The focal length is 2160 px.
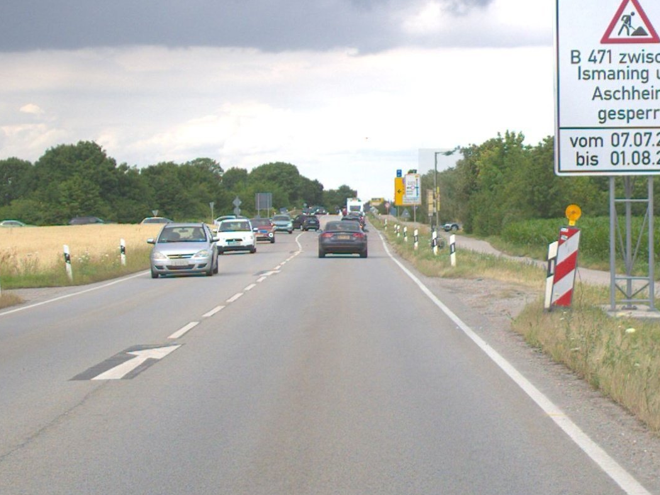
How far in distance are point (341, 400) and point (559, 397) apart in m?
1.81

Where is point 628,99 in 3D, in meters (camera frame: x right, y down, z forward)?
(3.85, -1.89, 27.70)

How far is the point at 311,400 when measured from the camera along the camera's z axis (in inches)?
673

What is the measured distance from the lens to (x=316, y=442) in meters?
14.0

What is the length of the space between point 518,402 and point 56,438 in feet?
14.2

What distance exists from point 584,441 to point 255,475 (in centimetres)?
284

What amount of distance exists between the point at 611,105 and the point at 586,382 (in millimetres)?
9398

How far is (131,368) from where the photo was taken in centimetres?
2023

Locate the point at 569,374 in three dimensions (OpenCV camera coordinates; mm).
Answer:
(2211, 1167, 19919)

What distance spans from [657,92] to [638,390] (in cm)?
1143

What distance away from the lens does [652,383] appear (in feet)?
54.8

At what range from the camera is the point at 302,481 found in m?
12.1

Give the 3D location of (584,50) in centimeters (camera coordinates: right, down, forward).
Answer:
(329, -253, 2773)

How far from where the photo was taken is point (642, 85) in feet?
90.9

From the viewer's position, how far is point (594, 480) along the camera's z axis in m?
12.1

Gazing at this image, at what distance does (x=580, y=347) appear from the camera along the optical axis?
2164cm

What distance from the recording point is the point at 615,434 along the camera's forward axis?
1462 centimetres

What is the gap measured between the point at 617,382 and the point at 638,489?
6468mm
